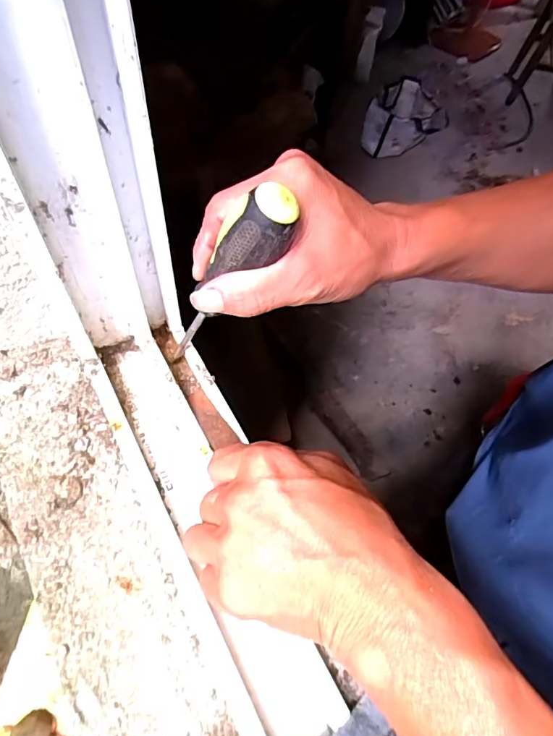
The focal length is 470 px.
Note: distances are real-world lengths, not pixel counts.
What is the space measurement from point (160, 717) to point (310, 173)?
31.6 cm

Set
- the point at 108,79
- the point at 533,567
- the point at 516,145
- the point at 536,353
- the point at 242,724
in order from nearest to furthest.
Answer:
the point at 108,79 → the point at 242,724 → the point at 533,567 → the point at 536,353 → the point at 516,145

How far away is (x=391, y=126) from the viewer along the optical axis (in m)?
2.129

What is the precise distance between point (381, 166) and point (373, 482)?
5.143 ft

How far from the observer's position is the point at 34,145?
230 mm

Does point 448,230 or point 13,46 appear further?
point 448,230

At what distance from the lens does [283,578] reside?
0.223 metres

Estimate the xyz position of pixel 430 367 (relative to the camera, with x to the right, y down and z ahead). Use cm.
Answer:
(50.7, -0.5, 158.0)

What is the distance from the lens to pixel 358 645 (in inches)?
8.31

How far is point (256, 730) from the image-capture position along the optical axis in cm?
26.9

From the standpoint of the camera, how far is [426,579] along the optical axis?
22.0cm

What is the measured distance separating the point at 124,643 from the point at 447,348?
1504 millimetres

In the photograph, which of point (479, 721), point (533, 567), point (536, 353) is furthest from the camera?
point (536, 353)

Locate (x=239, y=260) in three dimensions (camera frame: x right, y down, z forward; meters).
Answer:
(-0.020, -0.057, 0.245)

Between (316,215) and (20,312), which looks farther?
(20,312)

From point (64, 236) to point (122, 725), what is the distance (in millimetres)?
287

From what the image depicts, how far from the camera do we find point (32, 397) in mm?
368

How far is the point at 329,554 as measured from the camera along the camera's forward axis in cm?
22.2

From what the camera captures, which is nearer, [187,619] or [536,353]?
[187,619]

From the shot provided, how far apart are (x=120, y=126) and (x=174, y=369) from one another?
0.626 ft

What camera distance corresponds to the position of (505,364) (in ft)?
5.356

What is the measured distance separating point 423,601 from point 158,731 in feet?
0.579

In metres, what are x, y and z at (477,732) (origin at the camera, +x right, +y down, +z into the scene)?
(0.078, 0.141, 0.189)
